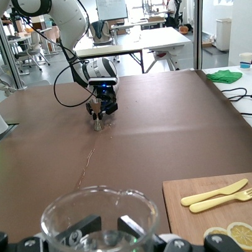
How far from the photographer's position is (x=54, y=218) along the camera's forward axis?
143 millimetres

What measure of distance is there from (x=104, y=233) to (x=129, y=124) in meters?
0.802

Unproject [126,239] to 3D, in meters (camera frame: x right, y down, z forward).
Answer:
(0.000, 0.064, 0.133)

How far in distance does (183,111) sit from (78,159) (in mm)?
466

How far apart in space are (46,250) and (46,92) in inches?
56.15

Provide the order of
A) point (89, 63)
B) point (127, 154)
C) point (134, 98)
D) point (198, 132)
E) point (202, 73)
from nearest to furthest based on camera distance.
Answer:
point (127, 154) → point (198, 132) → point (89, 63) → point (134, 98) → point (202, 73)

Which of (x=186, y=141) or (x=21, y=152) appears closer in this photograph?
(x=186, y=141)

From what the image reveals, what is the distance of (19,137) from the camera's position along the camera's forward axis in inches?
37.48

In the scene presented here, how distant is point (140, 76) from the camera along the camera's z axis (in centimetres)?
149.9

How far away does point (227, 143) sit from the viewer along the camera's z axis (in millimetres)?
731

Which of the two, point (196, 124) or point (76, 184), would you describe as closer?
point (76, 184)

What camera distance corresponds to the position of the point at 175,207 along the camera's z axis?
1.678 feet

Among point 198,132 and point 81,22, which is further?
point 81,22

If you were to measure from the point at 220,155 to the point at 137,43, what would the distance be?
7.491ft

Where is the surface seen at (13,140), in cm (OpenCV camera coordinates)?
(-43.3, 5.8, 93.0)

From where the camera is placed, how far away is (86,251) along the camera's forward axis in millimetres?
103

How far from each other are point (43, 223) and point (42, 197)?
539 mm

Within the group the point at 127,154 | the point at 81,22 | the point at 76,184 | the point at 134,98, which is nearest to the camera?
the point at 76,184

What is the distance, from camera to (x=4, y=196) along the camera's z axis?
2.110 feet

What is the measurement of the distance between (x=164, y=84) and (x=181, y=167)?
72.8cm

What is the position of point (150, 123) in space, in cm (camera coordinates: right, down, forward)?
(9.2, -0.9, 91.6)

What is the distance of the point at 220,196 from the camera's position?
0.521m

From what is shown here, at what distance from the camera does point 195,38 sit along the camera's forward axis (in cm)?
148.5
